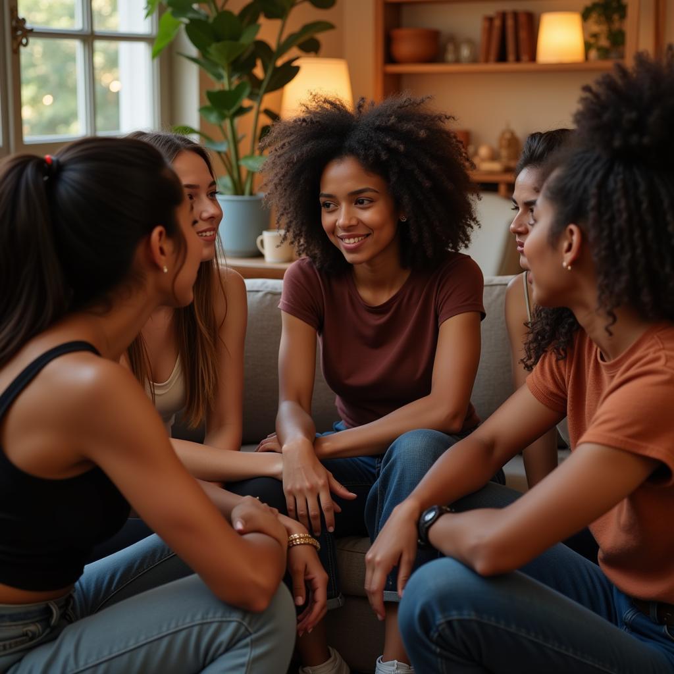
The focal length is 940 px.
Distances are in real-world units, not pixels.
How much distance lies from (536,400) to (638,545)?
1.09 ft

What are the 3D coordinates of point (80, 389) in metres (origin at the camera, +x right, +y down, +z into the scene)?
(-0.31, 0.06, 1.13)

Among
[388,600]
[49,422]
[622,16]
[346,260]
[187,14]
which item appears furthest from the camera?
[622,16]

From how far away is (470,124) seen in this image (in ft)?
17.1

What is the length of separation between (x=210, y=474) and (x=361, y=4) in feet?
12.4

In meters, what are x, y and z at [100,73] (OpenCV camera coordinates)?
(-0.92, -1.02, 3.65)

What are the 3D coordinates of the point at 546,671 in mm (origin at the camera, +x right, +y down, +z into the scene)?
(276, 441, 1237)

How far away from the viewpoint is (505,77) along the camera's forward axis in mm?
5109

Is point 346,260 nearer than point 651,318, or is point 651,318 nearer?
point 651,318

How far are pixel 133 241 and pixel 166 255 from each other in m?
0.06

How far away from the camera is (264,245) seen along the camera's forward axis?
346 cm

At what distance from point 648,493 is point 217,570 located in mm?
592

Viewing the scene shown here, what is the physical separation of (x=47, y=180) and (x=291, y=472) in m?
0.75

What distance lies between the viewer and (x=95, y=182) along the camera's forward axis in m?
1.21

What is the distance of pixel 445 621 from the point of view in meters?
1.23

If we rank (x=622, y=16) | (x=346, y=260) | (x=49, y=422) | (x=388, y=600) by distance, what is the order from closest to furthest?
(x=49, y=422) < (x=388, y=600) < (x=346, y=260) < (x=622, y=16)

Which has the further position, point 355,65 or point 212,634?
point 355,65

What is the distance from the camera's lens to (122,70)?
149 inches

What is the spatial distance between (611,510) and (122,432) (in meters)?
0.72

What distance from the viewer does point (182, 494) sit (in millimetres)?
1192

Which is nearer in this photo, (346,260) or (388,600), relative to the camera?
(388,600)

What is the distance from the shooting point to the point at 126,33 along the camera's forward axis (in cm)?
374

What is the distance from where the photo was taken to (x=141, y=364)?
1851 mm
